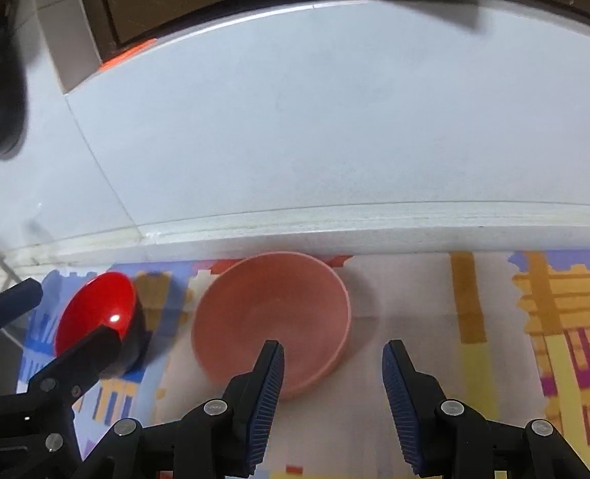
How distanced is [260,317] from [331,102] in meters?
0.18

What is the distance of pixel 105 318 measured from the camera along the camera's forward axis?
0.962ft

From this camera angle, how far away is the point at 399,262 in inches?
11.14

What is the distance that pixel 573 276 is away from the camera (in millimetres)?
225

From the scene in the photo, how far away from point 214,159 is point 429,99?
18.2cm

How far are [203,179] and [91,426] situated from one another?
0.28 metres

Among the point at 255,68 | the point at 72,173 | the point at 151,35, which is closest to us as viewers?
the point at 255,68

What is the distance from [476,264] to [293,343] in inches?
7.34

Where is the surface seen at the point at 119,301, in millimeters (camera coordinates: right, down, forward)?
(-187, 61, 290)

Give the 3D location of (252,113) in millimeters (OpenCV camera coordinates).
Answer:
(-35, -98, 230)

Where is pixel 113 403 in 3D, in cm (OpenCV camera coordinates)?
(-19.0, 15.8, 24.7)

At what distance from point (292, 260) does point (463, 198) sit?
0.16 m

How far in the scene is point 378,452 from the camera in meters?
0.18

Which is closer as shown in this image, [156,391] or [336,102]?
[336,102]

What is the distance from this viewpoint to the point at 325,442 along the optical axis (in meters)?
0.20

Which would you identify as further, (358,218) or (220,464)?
(358,218)

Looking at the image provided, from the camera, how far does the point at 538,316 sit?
0.21 m

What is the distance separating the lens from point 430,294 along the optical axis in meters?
0.26

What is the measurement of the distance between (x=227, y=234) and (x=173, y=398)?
0.558 ft

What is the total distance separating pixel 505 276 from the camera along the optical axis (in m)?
0.25

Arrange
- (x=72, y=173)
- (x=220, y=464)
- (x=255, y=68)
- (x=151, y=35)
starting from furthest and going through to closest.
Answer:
(x=72, y=173)
(x=151, y=35)
(x=255, y=68)
(x=220, y=464)

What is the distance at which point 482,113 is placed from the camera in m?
0.20

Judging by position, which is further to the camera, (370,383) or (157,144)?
(157,144)
